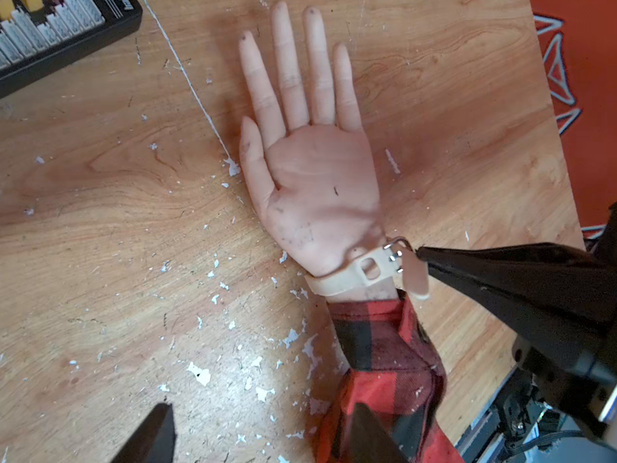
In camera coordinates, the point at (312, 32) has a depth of 23.4 centimetres.
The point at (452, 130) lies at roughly 40.1 centimetres from the camera.
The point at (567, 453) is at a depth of 53.3 centimetres.
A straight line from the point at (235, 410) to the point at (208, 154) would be 17.5 centimetres long.
